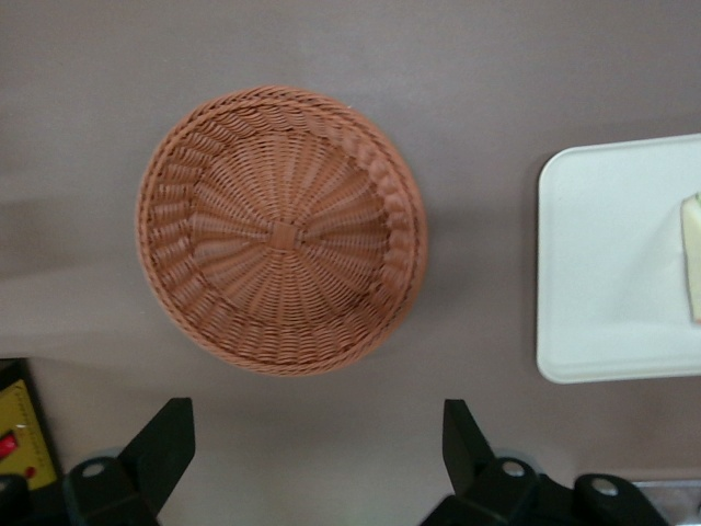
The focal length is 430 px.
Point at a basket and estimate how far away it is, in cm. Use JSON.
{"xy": [280, 218], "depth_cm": 45.4}
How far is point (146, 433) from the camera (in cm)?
12.1
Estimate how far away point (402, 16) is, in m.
0.407
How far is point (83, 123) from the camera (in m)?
0.455
